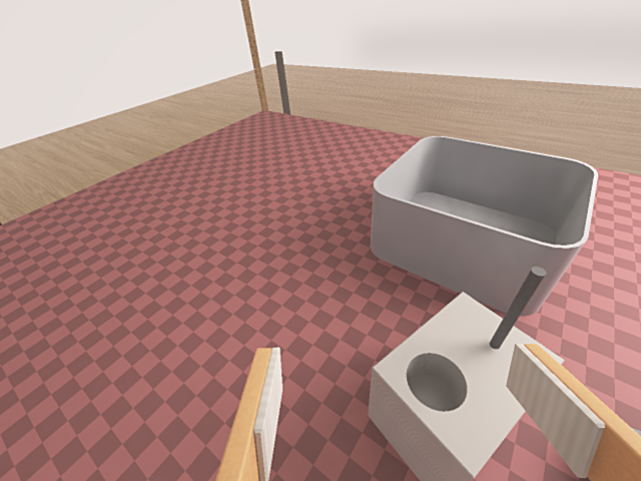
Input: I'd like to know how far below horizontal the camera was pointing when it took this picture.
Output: 41 degrees
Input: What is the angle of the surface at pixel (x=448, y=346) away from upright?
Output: 90 degrees
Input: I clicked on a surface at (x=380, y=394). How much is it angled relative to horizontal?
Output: 90 degrees
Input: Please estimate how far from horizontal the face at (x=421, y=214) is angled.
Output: 90 degrees
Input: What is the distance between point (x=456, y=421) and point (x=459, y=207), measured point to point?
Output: 12 inches
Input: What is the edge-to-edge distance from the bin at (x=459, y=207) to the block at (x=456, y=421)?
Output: 3 inches
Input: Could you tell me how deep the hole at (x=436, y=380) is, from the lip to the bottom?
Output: 1 inch
